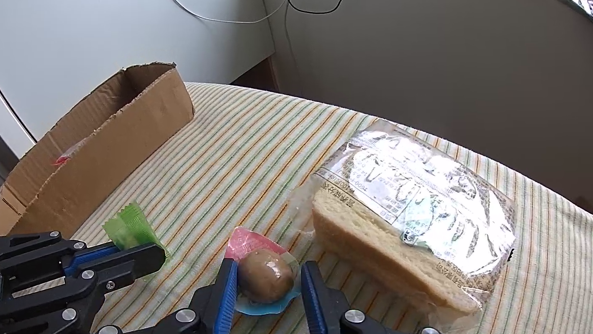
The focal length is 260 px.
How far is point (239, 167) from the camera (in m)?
0.200
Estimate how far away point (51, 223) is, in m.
0.171
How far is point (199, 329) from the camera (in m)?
0.075
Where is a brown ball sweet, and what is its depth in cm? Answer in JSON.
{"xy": [265, 278], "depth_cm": 11.4}
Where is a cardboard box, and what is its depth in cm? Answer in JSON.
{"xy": [140, 106], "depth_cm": 20.2}
